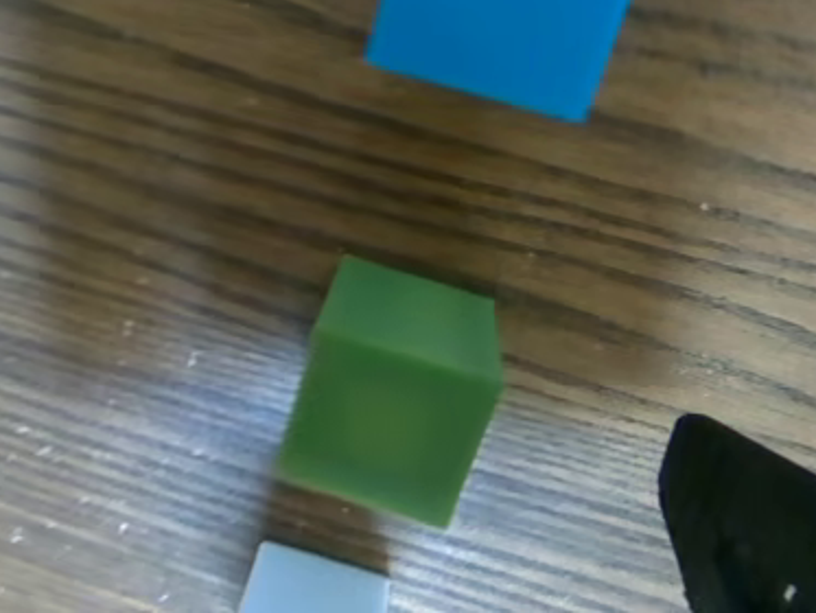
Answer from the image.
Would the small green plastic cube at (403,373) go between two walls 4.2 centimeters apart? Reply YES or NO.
YES.
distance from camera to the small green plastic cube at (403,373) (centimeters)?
9.3
